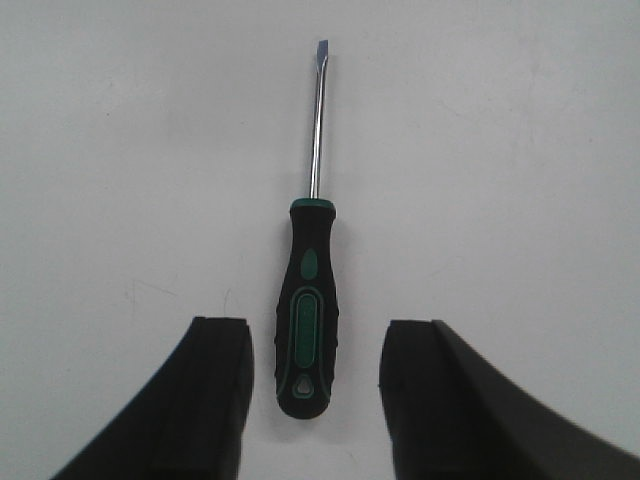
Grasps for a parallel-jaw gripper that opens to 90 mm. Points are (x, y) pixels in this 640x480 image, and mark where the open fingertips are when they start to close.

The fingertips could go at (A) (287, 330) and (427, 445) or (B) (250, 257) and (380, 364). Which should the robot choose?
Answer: B

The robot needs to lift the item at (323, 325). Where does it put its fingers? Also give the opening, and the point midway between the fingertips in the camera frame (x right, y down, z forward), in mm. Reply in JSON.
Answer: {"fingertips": [[258, 305], [358, 306]], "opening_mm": 53, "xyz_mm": [-7, 43, 263]}

